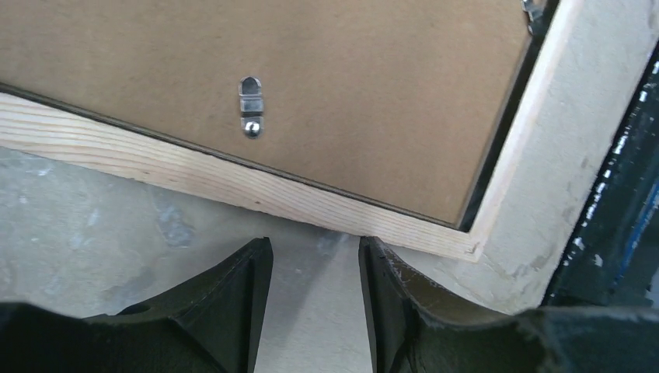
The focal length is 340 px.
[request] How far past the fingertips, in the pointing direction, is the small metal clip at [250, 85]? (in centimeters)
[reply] 3.2 cm
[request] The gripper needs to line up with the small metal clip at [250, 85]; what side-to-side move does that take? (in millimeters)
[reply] Left 24 mm
